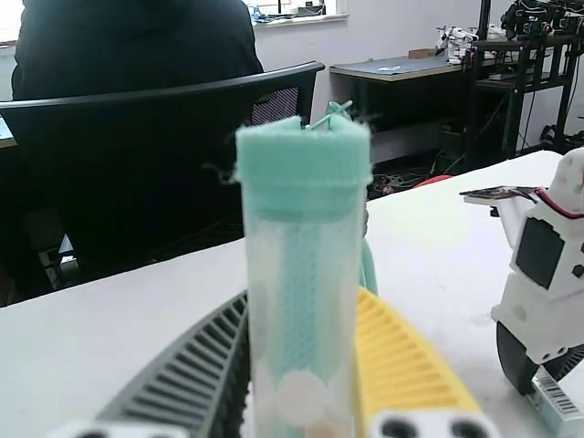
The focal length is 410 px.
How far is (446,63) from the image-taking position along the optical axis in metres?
2.199

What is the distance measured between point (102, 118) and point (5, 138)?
87.1 centimetres

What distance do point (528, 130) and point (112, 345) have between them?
122.89 inches

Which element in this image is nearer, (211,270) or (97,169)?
(211,270)

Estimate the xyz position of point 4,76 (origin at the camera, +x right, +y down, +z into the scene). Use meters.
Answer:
(-1.253, -0.623, 1.791)

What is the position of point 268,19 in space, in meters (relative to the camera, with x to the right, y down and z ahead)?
(-0.136, -1.184, 2.455)

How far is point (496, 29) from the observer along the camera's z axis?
7.529 ft

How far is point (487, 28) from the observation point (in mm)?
2096

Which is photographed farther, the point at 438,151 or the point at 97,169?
the point at 438,151

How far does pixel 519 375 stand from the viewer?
0.261 meters

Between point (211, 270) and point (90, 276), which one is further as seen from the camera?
point (90, 276)

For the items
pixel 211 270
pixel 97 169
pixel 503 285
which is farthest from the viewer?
pixel 97 169

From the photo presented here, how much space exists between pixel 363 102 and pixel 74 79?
2089mm

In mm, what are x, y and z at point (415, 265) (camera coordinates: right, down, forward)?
(137, 51, 456)

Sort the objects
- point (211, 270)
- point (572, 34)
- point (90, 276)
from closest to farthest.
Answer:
point (211, 270)
point (90, 276)
point (572, 34)

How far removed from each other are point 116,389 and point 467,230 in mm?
422

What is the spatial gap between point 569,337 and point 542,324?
0.018 meters

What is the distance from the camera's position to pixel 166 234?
2.379ft

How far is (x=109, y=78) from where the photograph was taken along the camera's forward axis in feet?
2.380

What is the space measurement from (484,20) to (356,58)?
2.694 feet

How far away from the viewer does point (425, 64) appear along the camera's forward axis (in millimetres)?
2236

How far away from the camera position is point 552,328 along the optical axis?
0.231m

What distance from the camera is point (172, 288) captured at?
1.539 ft
